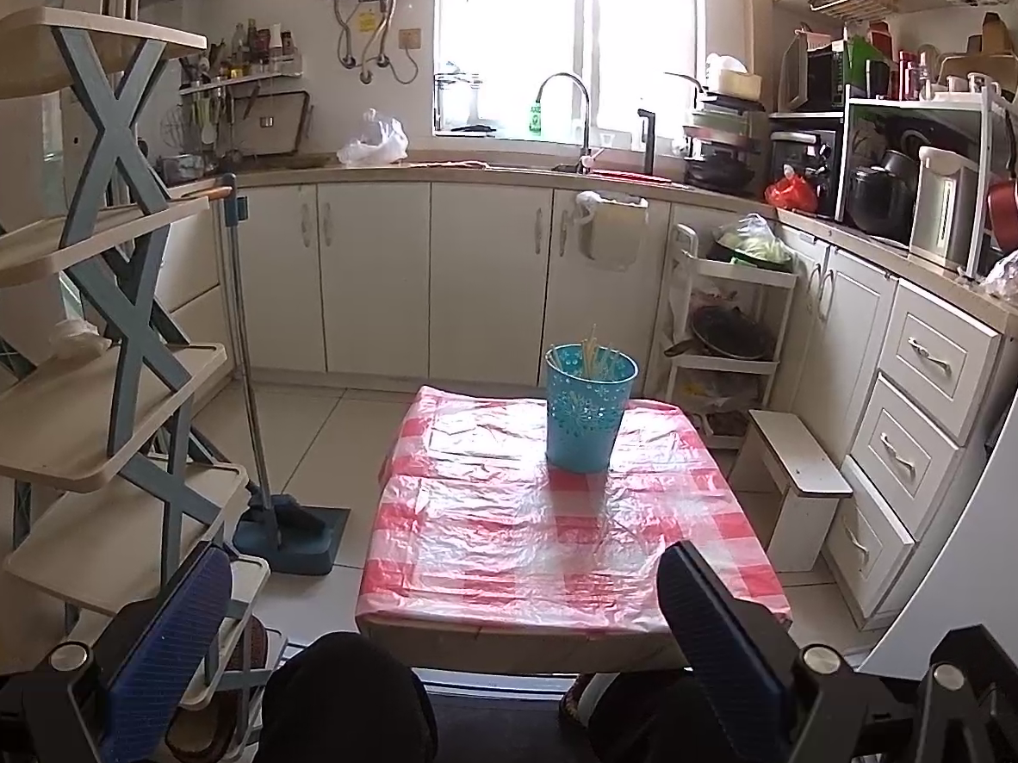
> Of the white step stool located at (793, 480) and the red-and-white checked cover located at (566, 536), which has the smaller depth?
red-and-white checked cover
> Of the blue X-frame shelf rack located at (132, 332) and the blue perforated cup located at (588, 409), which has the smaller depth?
blue X-frame shelf rack
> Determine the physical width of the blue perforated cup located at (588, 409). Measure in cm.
11.5
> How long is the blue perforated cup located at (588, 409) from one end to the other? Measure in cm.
19.4
